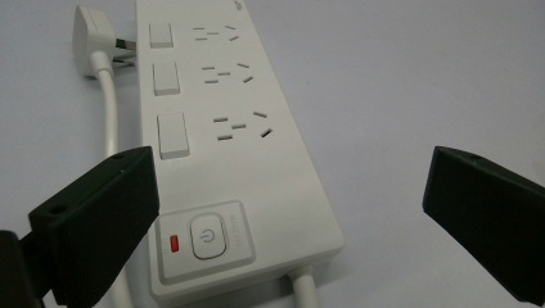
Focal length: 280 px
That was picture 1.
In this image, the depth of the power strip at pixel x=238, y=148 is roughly 147 mm.
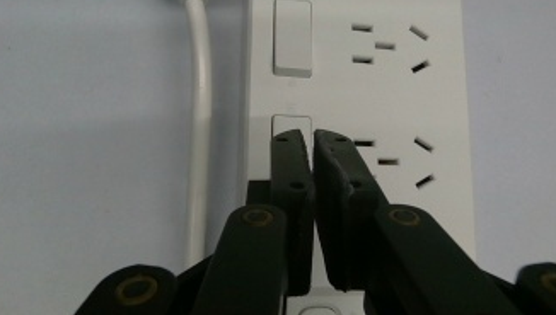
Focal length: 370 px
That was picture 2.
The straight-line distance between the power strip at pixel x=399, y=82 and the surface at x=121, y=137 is 107 mm.
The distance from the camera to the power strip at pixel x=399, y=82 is 137 mm.
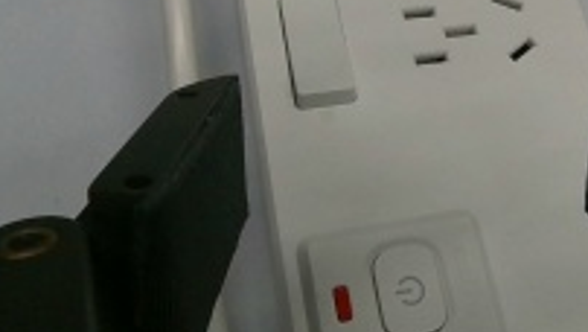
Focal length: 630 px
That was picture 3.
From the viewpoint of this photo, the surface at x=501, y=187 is 135 mm away.
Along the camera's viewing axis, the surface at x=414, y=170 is 137 mm out.
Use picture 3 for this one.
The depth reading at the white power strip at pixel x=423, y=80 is 143 mm.
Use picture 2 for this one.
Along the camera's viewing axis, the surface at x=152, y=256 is 139 mm out.
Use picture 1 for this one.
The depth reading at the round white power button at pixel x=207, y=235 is 116 mm.
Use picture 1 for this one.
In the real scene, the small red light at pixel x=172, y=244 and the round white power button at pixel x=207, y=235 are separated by 14 mm, point to point.
